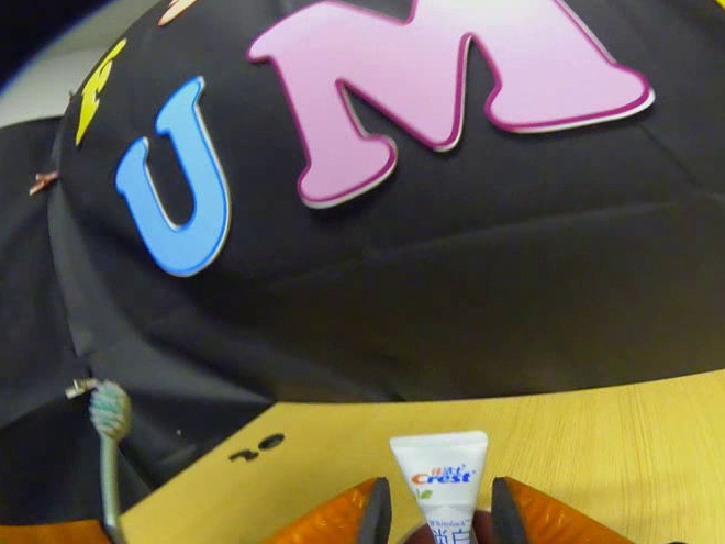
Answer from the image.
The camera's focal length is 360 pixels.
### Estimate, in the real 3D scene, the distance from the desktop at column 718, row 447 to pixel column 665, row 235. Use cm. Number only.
23

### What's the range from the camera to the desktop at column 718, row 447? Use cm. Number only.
14

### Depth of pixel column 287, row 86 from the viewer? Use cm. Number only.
35

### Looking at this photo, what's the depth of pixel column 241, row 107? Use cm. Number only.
39

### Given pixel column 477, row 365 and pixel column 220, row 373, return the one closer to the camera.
pixel column 477, row 365

